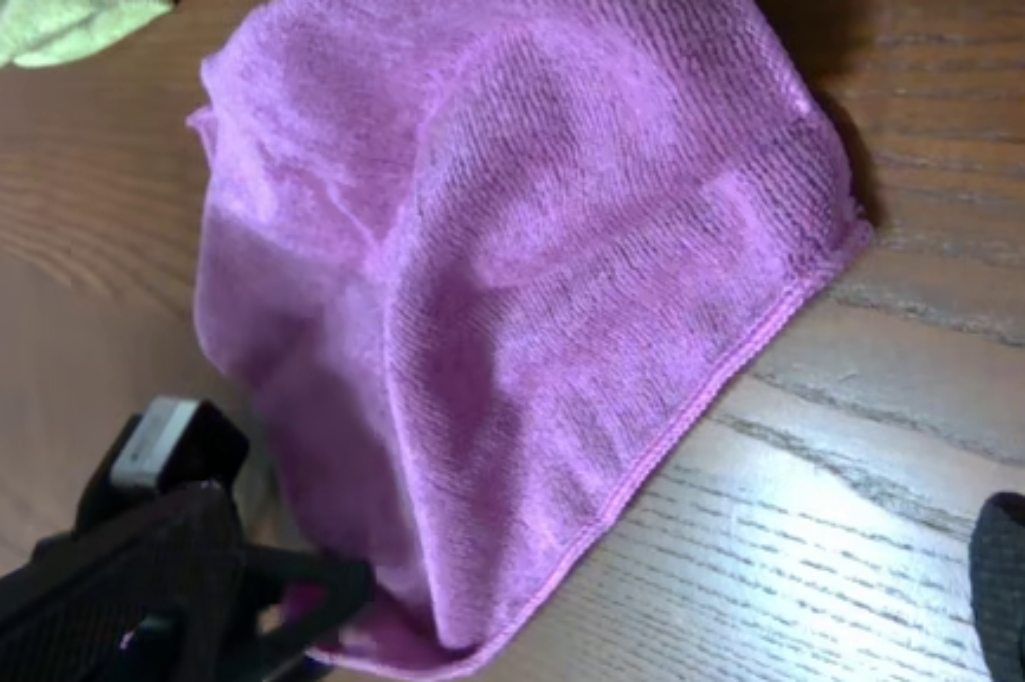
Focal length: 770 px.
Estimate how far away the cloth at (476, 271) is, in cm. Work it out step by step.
Real span ≈ 15.4 cm
Opposite edges: (230, 39), (665, 450)
Span in pixels = √((665 − 230)² + (450 − 39)²) = 598 px
Distance from the camera = focal length × real span / span in pixels = 770 × 15.4 / 598 = 19.8 cm
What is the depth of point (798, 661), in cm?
19.2
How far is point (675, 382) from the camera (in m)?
0.20
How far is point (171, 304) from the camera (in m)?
0.39
